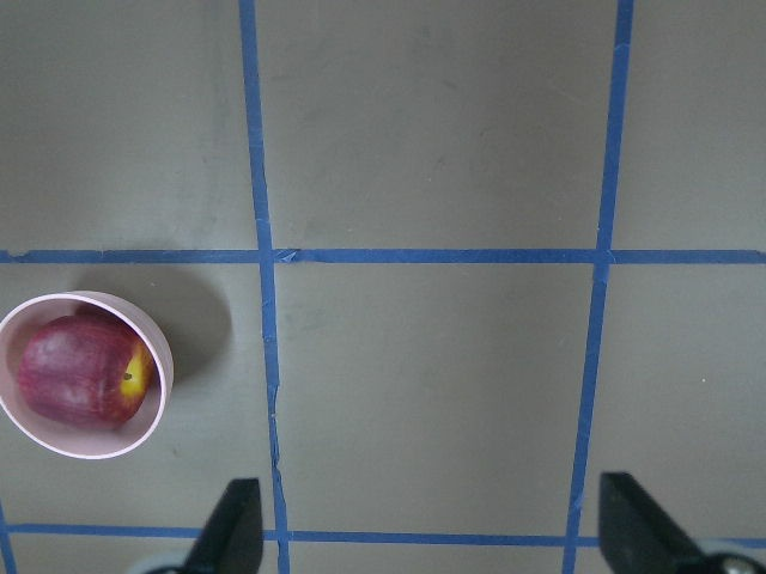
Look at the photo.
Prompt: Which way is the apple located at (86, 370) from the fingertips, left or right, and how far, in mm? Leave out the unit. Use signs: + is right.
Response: -206

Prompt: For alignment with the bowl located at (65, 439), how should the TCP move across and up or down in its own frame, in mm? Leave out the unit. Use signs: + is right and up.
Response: -238, -71

